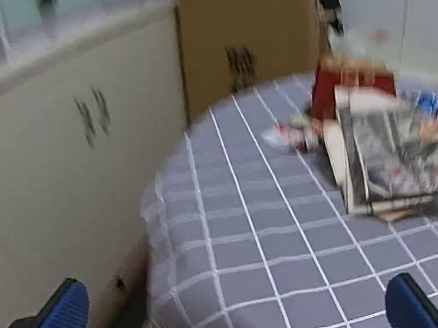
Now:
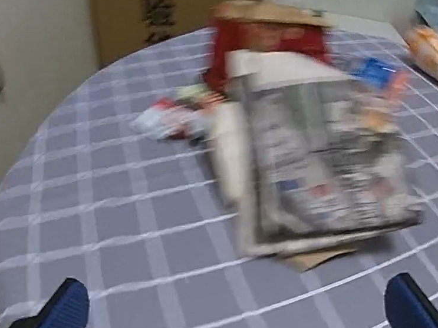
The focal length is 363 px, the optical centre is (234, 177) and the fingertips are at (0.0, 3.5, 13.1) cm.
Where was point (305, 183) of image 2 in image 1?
[387, 167]
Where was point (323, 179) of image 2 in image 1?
[397, 165]
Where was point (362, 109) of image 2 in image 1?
[420, 126]
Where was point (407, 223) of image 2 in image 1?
out of view
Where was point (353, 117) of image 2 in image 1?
[414, 130]
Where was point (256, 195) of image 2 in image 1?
[357, 176]
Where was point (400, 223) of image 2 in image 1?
out of view
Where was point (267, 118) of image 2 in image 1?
[361, 130]
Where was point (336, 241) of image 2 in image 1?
[406, 204]
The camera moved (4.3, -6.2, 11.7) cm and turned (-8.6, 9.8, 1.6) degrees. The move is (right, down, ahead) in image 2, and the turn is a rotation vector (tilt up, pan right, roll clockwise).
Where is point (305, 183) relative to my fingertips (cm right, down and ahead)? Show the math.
Match in image 1: (387, 167)
Lens distortion: large, but it mostly cancels out here
With the camera's turn undone = (387, 167) rotated by (8.6, -9.8, -1.6) degrees = (319, 110)
Shift in y = 110 − 183 = -73 px
Pixels from centre = 110 − 177 = -67 px
Depth = (focal length × move down − pixels from centre × move ahead) ÷ shift = (363 × (-6.2) − (-67) × 11.7) ÷ (-73) = (-2250.6 − (-783.9)) ÷ (-73) = -1466.7 ÷ (-73) = 20.1 cm
Right of the camera = (x − centre x) × depth ÷ focal length = (305 − 234) × 20.1 ÷ 363 = 3.9 cm
Down from the camera = (y − centre y) × depth ÷ focal length = (183 − 177) × 20.1 ÷ 363 = 0.3 cm
Offset = (right, down, depth) − fingertips = (3.9, 0.3, 20.1) − (0.0, 3.5, 13.1) = (3.9, -3.2, 7.0) cm
Would the fingertips close on that exact spot? no
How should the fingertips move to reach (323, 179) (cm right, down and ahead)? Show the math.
Match in image 1: (397, 165)
Lens distortion: large, but it mostly cancels out here
With the camera's turn undone = (397, 165) rotated by (8.6, -9.8, -1.6) degrees = (328, 108)
Shift in y = 108 − 179 = -71 px
Pixels from centre = 108 − 177 = -69 px
Depth = (focal length × move down − pixels from centre × move ahead) ÷ shift = (363 × (-6.2) − (-69) × 11.7) ÷ (-71) = (-2250.6 − (-807.3)) ÷ (-71) = -1443.3 ÷ (-71) = 20.3 cm
Right of the camera = (x − centre x) × depth ÷ focal length = (323 − 234) × 20.3 ÷ 363 = 5.0 cm
Down from the camera = (y − centre y) × depth ÷ focal length = (179 − 177) × 20.3 ÷ 363 = 0.1 cm
Offset = (right, down, depth) − fingertips = (5.0, 0.1, 20.3) − (0.0, 3.5, 13.1) = (5.0, -3.4, 7.2) cm
Would the fingertips close on that exact spot? no
